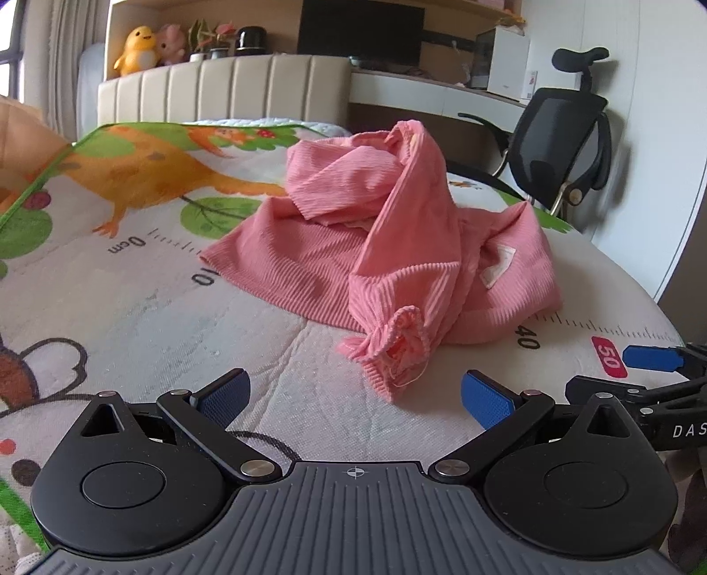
In camera coordinates, the gathered cuff seen at <398, 350> has a depth of 17.9 centimetres.
The camera is separated from the padded headboard seen at <221, 93> by 133.8 centimetres.
Seen from the camera, the pink ribbed garment seen at <389, 248> lies at a depth of 27.4 centimetres.
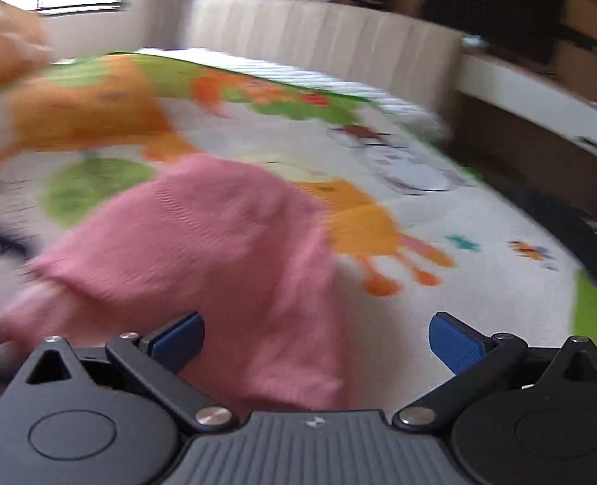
In camera coordinates, point <238, 188> has a depth of 22.3 centimetres.
The camera is separated from point <502, 124> by 145.0 centimetres.
Seen from the camera, point <406, 382> lies at a depth of 19.2 centimetres.
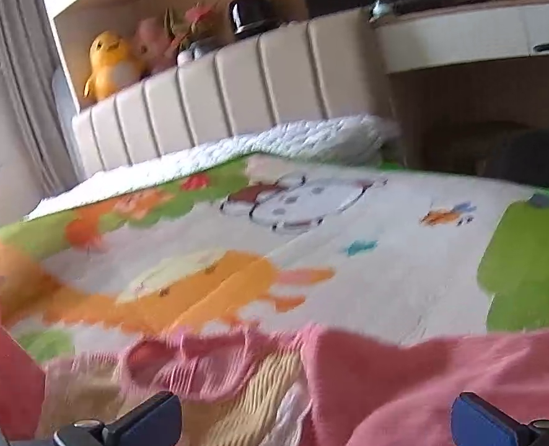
In camera coordinates, the white desk seen at <525, 30> has a depth of 112.6 centimetres.
The camera is separated from point <348, 18> by 133.1 centimetres.
Seen from the camera, the cartoon-print bed cover seen at <434, 266> lies at a depth of 37.7 centimetres.
